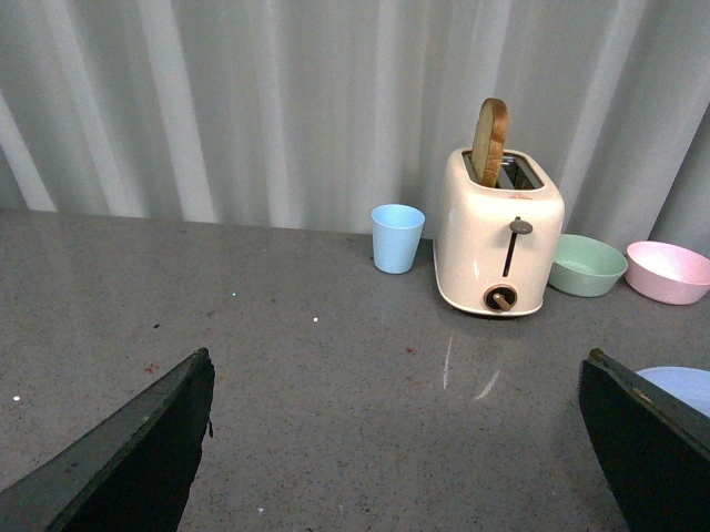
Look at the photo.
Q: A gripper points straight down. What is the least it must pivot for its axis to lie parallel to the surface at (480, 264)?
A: 1°
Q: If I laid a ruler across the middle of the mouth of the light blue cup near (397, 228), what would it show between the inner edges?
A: 7.4 cm
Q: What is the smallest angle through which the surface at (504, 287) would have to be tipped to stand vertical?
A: 11°
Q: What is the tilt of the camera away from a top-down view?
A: 60°
